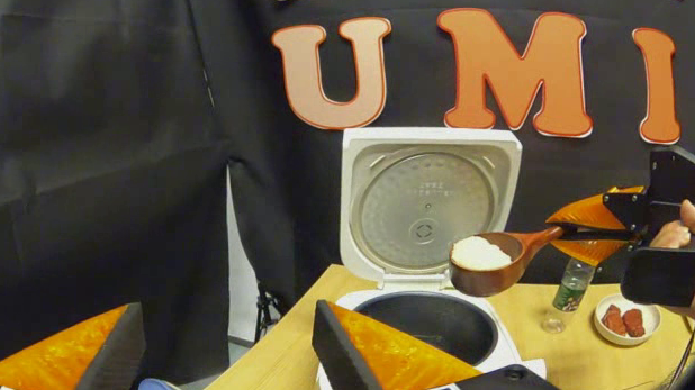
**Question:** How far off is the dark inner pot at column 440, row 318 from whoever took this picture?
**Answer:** 51.3 cm.

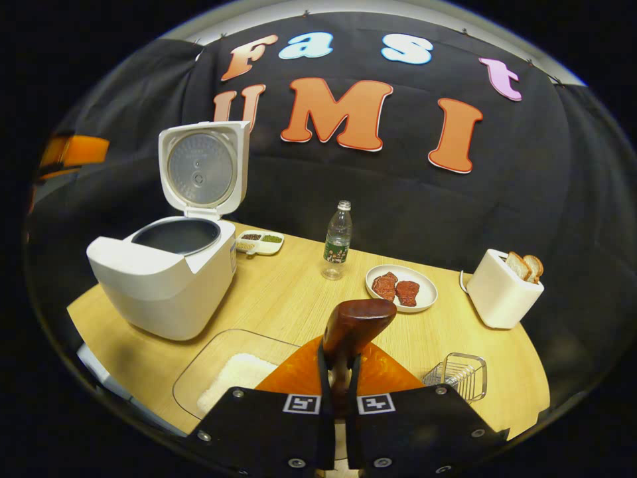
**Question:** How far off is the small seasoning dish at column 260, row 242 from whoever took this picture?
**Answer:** 71.1 cm.

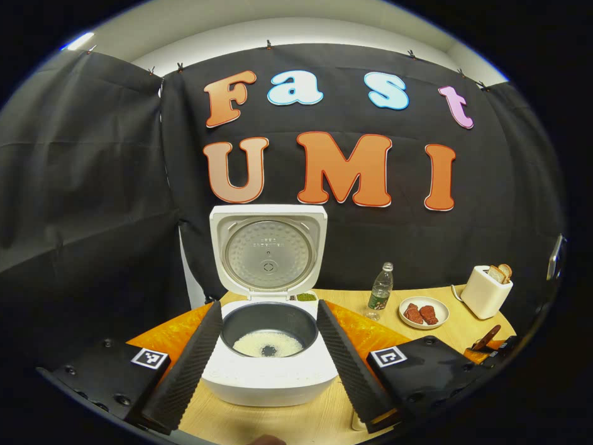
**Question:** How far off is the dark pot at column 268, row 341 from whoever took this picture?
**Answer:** 40.9 cm.

